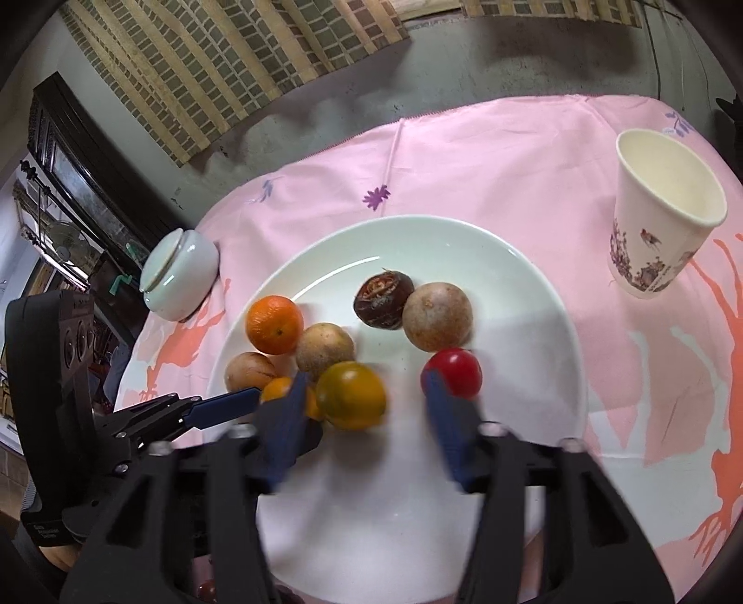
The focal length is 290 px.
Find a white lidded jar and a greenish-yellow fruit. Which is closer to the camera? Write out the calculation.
White lidded jar: pixel (181, 279), depth: about 31.5 cm
Greenish-yellow fruit: pixel (350, 395), depth: about 14.1 cm
Comparison: 14.1 < 31.5
Closer: greenish-yellow fruit
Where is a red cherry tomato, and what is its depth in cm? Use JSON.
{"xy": [452, 371], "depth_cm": 13.1}
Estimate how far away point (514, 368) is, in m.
0.14
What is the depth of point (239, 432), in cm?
7.5
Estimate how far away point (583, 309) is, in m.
0.14
